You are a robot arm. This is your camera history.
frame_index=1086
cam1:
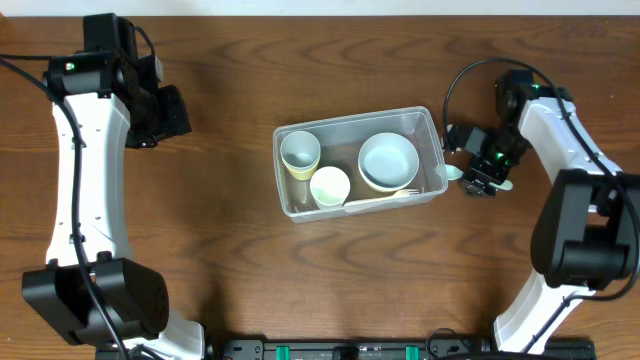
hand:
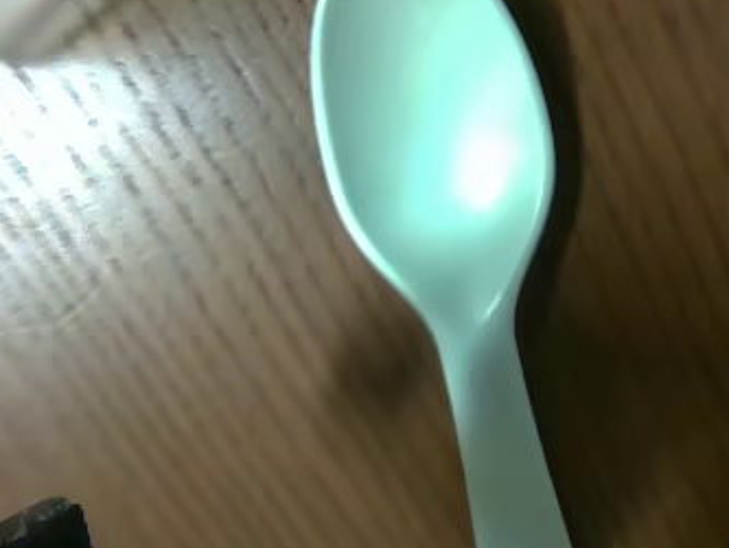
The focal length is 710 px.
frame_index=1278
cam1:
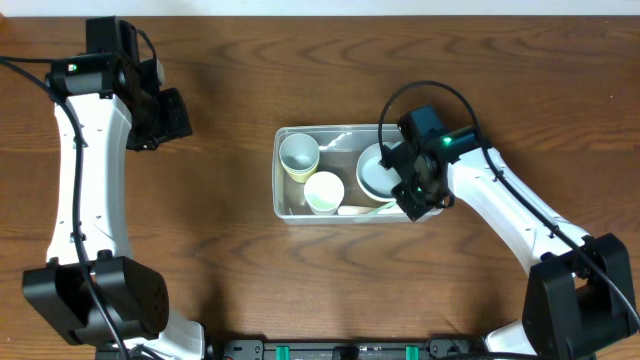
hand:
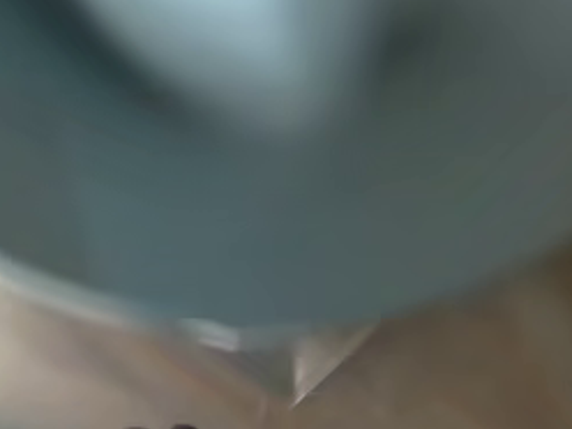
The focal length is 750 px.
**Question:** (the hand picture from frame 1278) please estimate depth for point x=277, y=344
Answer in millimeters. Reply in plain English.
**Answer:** That's 171 millimeters.

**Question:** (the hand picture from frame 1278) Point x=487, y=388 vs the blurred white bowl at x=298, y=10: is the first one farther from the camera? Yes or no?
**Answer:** yes

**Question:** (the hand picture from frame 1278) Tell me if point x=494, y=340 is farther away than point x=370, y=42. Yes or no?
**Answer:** yes

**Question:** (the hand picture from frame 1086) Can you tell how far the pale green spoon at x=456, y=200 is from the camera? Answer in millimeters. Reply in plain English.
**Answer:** Maybe 105 millimeters.

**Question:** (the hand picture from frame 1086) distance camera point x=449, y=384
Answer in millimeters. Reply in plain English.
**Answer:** Estimated at 118 millimeters.

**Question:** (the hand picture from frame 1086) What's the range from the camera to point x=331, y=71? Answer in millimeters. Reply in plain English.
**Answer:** I'd estimate 101 millimeters.

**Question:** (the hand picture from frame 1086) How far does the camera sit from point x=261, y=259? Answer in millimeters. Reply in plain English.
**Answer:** Looks like 125 millimeters.

